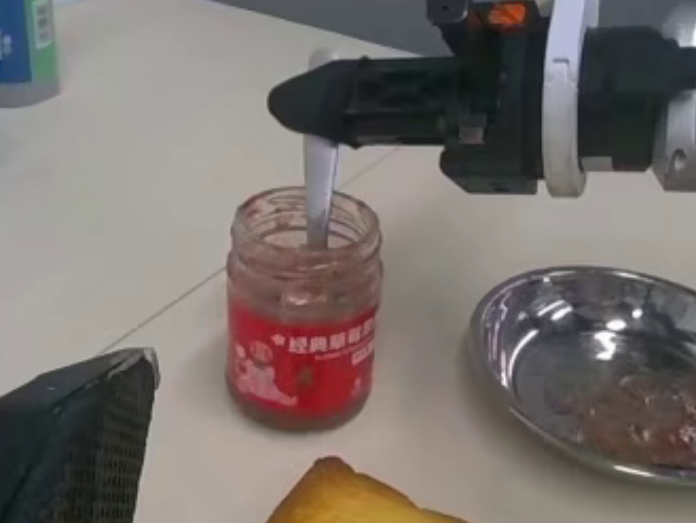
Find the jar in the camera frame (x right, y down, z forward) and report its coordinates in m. (-0.025, 0.000, 0.290)
